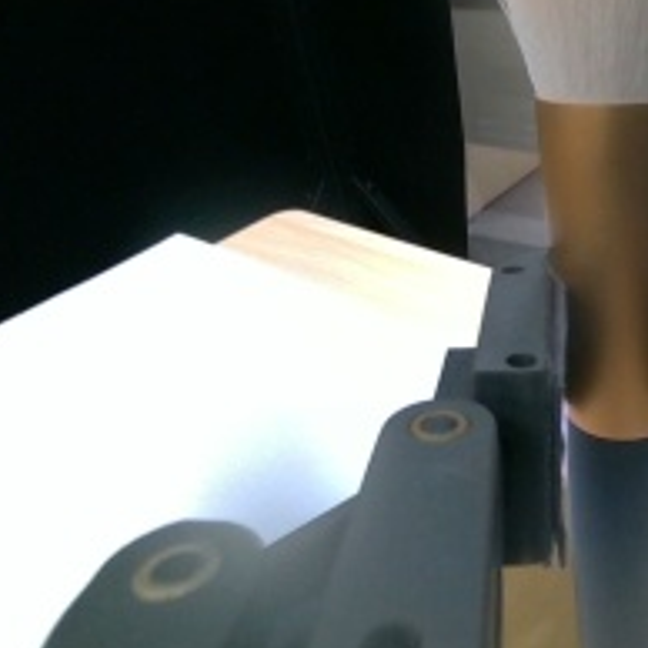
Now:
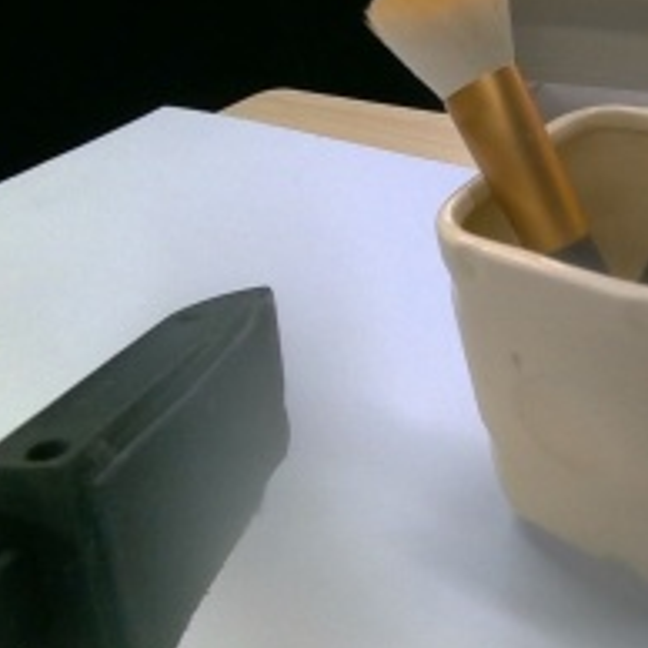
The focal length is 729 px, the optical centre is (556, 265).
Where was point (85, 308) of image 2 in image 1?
[64, 508]
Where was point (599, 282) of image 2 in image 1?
out of view
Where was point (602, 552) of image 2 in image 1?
out of view
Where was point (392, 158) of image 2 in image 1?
[394, 326]
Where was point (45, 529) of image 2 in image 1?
on the gripper
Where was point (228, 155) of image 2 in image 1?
[230, 306]
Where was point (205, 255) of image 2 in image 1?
[193, 444]
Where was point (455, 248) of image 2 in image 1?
out of view
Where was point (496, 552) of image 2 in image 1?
out of view
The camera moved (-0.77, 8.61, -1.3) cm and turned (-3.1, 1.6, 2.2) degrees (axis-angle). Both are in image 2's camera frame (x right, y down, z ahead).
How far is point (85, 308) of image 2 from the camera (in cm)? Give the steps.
Same point in image 1: (64, 508)
Lens distortion: small
With the camera's turn undone = (64, 508) rotated by (3.1, -1.6, -2.2) degrees = (52, 488)
Shift in y = 488 - 308 = 180 px
Pixels from centre = 488 - 265 = 223 px
Depth = (focal length * move down - pixels from centre * move ahead) / shift = (729 * 8.61 - 223 * (-1.3)) / 180 = (6276.69 - (-289.9)) / 180 = 6566.59 / 180 = 36.5 cm
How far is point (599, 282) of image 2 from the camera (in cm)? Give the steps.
Same point in image 1: out of view, so can't triangulate
Depth ~ 14.8 cm
